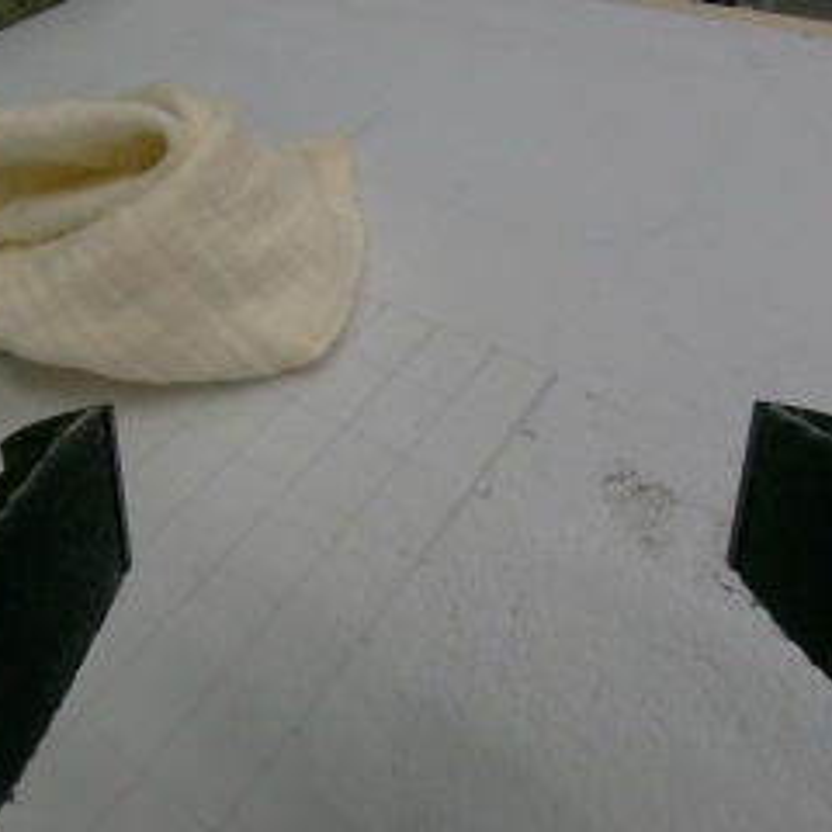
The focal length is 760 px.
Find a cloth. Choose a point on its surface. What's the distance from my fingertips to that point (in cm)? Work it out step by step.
Where the fingertips would meet: at (409, 459), depth ≈ 11.2 cm
Cloth: at (119, 223), depth ≈ 20.0 cm
Forward = object depth − fingertip depth = 20.0 − 11.2 = 8.8 cm
Right of the fingertips ≈ -7.0 cm
Down from the fingertips ≈ -5.7 cm
Total distance = √(forward² + right² + down²) = √(8.8² + (-7.0)² + (-5.7)²) = 12.6 cm
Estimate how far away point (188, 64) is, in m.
0.377
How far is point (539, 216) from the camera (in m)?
0.267
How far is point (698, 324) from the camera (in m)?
0.224
